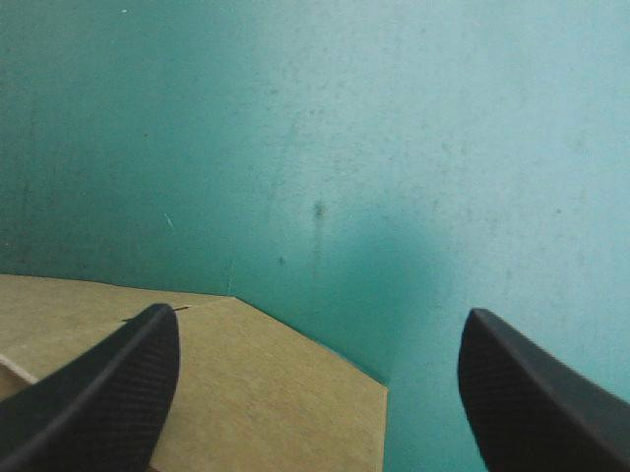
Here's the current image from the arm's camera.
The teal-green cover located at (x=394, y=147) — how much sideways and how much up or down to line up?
right: 4.6 centimetres; up: 0.7 centimetres

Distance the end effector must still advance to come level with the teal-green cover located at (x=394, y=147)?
18.2 centimetres

